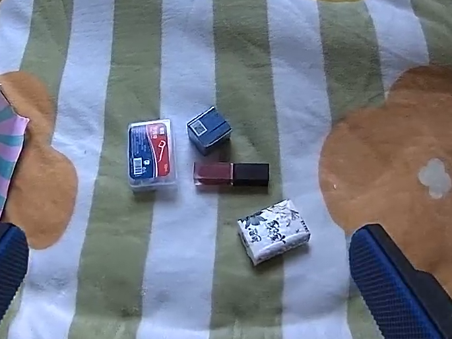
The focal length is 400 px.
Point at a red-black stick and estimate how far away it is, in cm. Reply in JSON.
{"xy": [231, 175], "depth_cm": 41.8}
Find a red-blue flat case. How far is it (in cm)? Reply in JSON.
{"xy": [151, 155], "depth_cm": 42.6}
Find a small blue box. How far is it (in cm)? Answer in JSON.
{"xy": [210, 129], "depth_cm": 43.0}
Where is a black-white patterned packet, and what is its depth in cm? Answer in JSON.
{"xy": [274, 231], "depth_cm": 37.1}
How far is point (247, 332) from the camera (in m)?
0.341
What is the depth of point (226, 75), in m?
0.480
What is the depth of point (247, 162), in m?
0.441
